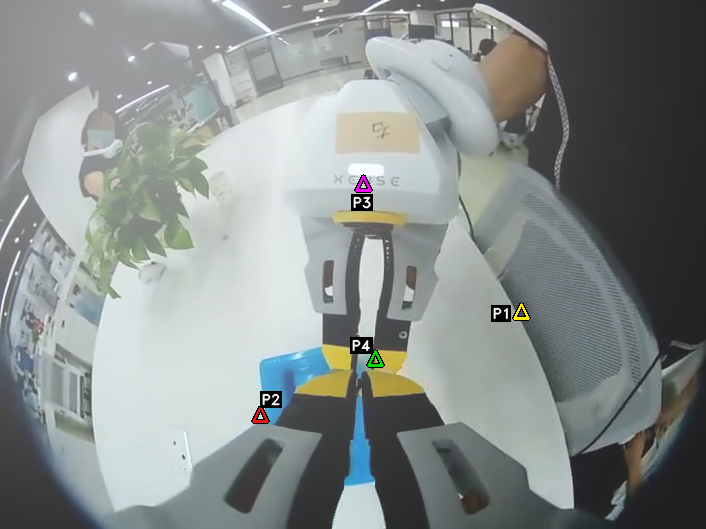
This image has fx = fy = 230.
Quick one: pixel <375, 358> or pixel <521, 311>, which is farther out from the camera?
pixel <521, 311>
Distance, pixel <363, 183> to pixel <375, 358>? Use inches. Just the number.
4.6
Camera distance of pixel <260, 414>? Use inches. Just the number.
10.3
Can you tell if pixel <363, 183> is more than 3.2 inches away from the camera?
Nope.
